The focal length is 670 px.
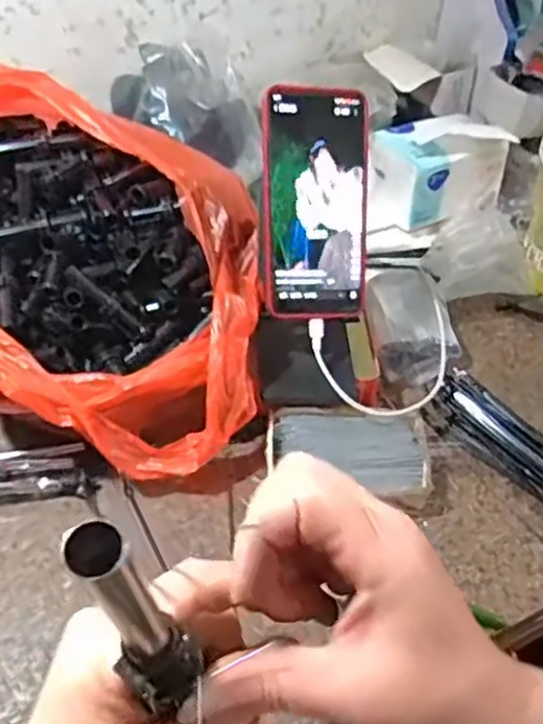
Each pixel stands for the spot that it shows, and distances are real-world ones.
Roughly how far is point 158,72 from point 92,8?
8.6cm

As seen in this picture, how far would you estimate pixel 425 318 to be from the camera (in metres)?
0.643

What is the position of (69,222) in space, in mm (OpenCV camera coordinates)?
(-151, -103, 555)

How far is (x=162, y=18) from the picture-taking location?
0.771m

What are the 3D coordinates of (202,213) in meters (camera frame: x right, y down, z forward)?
(-0.049, -0.107, 0.530)

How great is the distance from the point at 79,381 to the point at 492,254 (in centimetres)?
43.1

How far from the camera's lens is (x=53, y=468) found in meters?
0.550

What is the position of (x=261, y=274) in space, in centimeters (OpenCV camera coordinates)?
(-0.6, -6.5, 54.5)

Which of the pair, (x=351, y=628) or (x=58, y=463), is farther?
(x=58, y=463)

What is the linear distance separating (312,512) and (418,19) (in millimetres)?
884

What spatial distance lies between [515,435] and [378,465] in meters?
0.136

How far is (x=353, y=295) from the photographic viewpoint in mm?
547

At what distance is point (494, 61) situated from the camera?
2.759 feet

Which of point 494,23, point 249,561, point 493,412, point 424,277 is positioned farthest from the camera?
point 494,23

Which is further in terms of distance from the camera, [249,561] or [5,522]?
[5,522]

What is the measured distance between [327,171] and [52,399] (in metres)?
0.259

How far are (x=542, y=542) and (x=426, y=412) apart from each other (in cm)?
15.9

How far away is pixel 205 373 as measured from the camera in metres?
0.514

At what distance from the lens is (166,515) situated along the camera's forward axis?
1.750 ft

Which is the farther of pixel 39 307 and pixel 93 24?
pixel 93 24

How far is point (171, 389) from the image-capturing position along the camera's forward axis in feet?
1.672

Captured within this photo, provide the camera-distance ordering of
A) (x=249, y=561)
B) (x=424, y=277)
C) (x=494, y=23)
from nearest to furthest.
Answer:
1. (x=249, y=561)
2. (x=424, y=277)
3. (x=494, y=23)

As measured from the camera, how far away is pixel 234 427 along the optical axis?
52.3 cm
